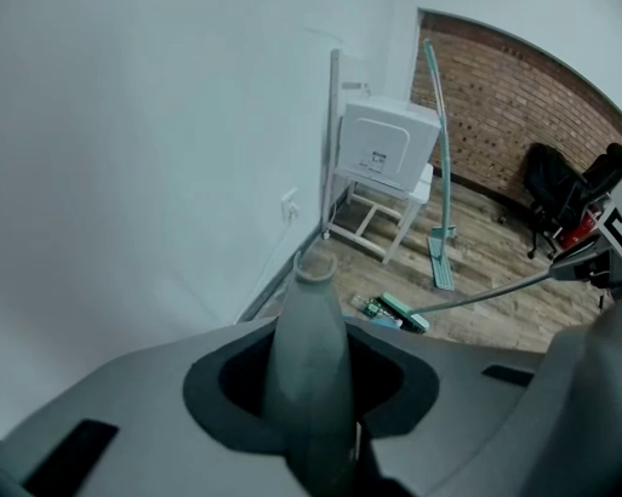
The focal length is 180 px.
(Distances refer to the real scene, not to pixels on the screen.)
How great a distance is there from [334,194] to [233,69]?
856 millimetres

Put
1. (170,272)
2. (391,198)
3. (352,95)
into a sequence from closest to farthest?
1. (170,272)
2. (352,95)
3. (391,198)

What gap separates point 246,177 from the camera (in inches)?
15.61

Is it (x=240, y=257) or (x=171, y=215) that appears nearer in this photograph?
(x=171, y=215)

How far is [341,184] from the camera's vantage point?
106.7cm

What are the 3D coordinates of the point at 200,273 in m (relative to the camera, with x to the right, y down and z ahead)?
(-0.263, 0.064, 0.399)

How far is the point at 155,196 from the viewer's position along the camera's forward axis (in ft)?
0.767

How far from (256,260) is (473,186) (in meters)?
2.100

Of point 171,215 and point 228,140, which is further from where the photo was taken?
point 228,140

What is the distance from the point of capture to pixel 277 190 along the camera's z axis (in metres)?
0.524

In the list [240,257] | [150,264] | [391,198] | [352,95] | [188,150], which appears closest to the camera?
[188,150]

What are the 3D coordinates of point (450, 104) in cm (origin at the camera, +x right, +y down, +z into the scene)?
(121.9, -119.7, 107.0)

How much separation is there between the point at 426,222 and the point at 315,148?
96.7 centimetres

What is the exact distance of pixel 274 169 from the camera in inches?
18.47

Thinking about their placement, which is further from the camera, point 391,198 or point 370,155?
point 391,198

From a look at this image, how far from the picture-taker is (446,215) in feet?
2.308

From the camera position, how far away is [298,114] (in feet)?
1.436

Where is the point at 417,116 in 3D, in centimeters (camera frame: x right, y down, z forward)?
(32.0, -38.0, 41.6)

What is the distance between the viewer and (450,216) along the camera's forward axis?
1.198m

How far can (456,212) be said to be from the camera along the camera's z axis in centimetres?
122.8

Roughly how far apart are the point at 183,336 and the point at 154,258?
275 mm

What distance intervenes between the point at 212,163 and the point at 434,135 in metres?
0.578

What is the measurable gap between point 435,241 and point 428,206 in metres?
0.383
